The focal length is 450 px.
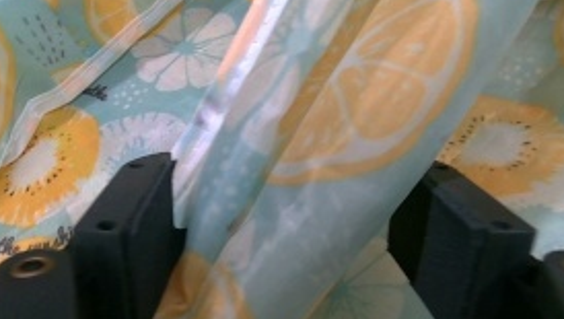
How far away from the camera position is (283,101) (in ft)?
0.282

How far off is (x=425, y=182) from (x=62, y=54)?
132 millimetres

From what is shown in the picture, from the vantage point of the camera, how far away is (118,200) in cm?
7.9

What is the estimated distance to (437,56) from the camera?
8.0 centimetres

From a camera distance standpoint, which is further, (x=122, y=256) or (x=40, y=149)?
(x=40, y=149)

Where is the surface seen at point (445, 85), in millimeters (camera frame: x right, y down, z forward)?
(29, -13, 81)

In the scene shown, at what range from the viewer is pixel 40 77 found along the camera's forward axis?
15.3 cm

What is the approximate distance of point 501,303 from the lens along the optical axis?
76 mm

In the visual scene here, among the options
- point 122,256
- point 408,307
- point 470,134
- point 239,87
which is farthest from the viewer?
point 470,134

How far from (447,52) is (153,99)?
103 mm

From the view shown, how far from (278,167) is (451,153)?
7.7 cm

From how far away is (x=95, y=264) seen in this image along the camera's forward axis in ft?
0.228

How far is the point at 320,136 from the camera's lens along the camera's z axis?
0.083 m

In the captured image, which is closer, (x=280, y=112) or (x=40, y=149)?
(x=280, y=112)

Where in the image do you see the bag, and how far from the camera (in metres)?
(313, 126), 0.084 metres

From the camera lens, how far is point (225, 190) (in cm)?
8.7

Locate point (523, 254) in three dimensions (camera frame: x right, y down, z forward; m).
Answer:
(0.039, 0.016, 0.074)

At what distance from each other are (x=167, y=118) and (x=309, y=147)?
0.079 metres
